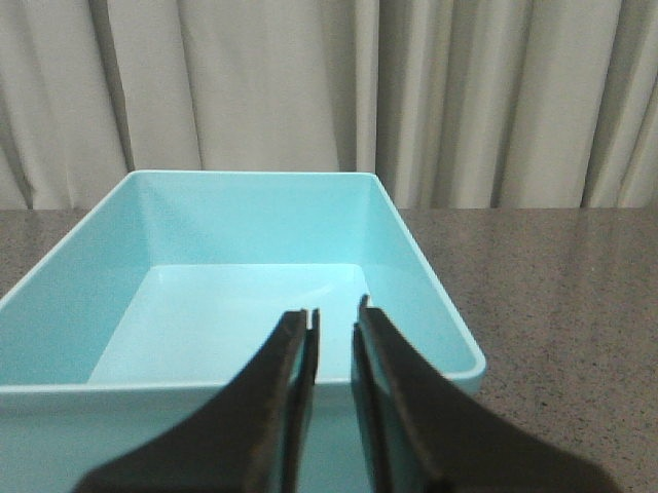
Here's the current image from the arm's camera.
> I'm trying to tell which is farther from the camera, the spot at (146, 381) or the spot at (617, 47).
the spot at (617, 47)
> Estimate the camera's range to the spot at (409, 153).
70.0 centimeters
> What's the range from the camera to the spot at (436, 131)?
71.8 centimeters
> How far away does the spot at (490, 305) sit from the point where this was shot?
47.3 centimeters
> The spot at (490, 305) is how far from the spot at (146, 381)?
30.5 centimeters
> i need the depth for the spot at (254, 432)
6.5 centimeters
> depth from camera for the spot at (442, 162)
73.9 centimeters
